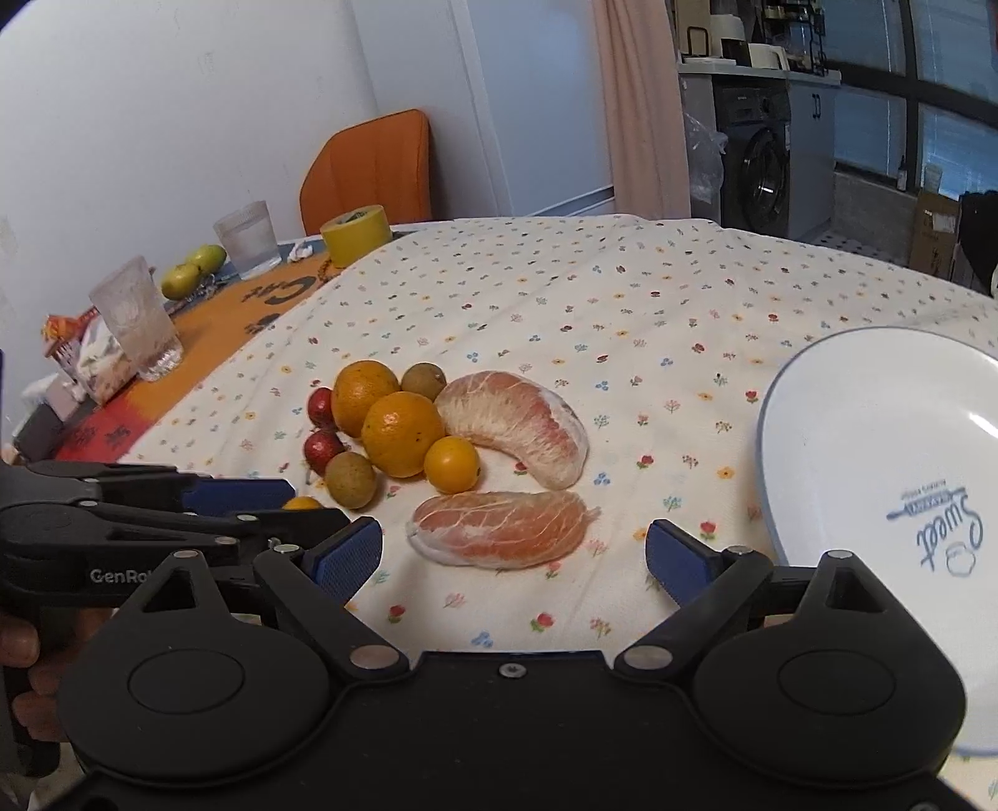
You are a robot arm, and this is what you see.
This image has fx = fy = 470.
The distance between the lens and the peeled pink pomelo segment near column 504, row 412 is twenty-two centimetres.
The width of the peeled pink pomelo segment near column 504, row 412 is four centimetres.
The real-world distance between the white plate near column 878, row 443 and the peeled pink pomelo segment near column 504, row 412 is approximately eighteen centimetres.
